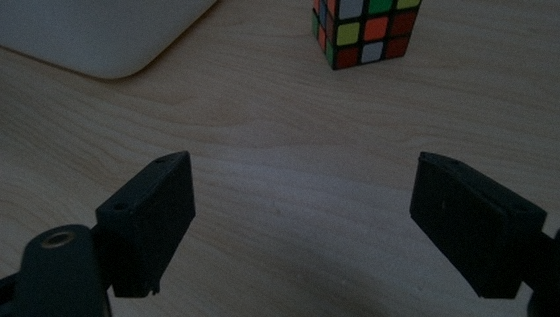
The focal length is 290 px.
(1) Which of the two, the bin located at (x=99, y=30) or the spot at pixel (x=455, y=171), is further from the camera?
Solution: bin located at (x=99, y=30)
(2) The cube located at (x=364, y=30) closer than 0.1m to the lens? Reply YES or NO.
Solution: NO
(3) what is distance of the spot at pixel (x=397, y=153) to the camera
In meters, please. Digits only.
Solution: 0.167
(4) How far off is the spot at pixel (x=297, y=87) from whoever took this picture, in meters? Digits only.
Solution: 0.205
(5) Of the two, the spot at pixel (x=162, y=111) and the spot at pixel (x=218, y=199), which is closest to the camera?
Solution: spot at pixel (x=218, y=199)
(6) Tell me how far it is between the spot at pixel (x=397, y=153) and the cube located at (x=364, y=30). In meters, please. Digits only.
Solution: 0.084
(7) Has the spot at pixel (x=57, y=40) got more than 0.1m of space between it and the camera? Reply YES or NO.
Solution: YES
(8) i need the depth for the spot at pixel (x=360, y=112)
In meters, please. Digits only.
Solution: 0.187
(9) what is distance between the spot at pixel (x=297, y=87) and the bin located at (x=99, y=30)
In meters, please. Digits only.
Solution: 0.134
